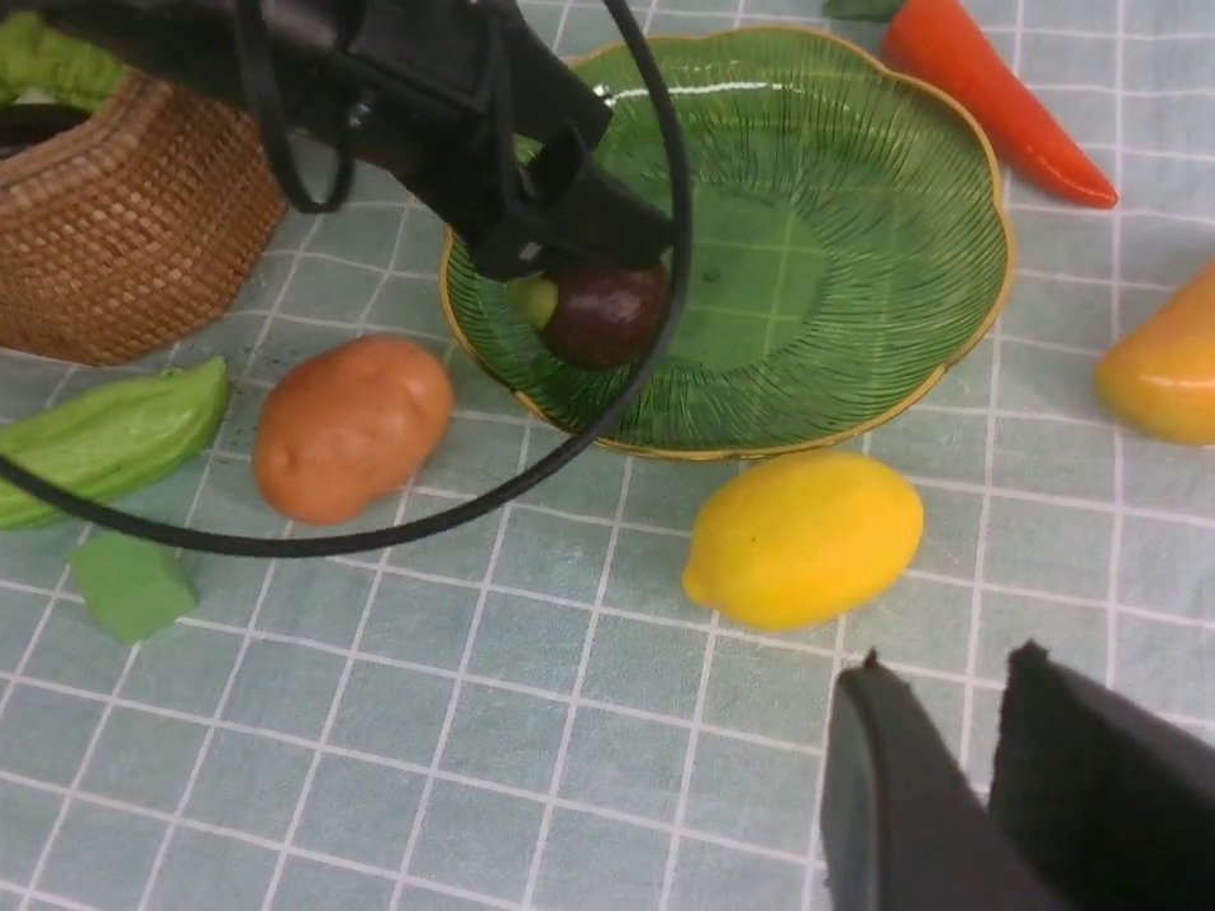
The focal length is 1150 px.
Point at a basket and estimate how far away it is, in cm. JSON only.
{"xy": [68, 254], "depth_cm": 49.5}
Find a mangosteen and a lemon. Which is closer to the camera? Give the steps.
Mangosteen: pixel (592, 308), depth ≈ 48.4 cm
Lemon: pixel (806, 535), depth ≈ 40.6 cm
Compare the depths: 40.6 < 48.4
Answer: lemon
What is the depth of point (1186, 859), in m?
0.08
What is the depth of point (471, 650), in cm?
47.1
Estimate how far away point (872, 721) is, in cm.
9.8
